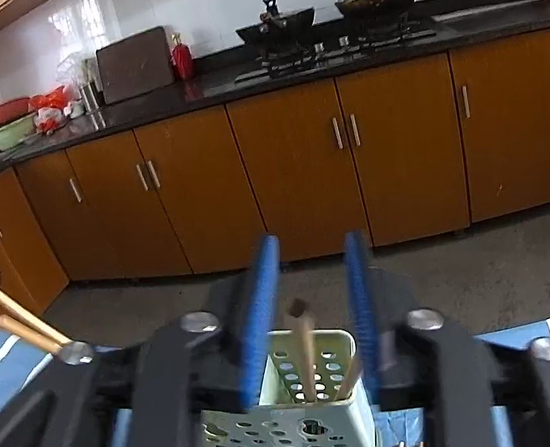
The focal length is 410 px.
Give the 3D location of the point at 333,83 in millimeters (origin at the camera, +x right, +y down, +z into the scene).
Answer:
(179, -427, 1199)

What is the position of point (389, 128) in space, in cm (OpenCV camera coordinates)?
(36.7, -29.6, 124.6)

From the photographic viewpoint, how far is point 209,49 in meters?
1.74

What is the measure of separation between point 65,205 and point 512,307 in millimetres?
1755

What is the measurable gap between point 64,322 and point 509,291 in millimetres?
1781

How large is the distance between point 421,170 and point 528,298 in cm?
55.8

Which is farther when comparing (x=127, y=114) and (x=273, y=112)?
(x=127, y=114)

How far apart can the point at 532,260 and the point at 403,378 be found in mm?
1392

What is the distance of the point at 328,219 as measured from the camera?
1.46 metres

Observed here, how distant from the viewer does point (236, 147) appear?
1364mm

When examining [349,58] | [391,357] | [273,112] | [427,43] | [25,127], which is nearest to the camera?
[391,357]

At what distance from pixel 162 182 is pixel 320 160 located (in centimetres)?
59.0

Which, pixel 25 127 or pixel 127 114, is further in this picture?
pixel 25 127

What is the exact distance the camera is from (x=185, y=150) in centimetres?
139.9

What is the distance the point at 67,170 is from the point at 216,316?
1707mm

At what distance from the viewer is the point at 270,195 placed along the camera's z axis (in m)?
1.44

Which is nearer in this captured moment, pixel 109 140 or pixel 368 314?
pixel 368 314

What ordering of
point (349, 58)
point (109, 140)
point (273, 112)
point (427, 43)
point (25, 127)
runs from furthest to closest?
point (25, 127) → point (109, 140) → point (273, 112) → point (349, 58) → point (427, 43)

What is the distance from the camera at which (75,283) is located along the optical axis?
1.97 m

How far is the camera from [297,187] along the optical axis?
140.6cm

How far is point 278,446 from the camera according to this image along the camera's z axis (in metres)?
0.26

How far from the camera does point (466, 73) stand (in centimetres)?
110.6

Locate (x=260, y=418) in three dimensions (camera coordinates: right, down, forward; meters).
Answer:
(-0.011, 0.123, 0.236)
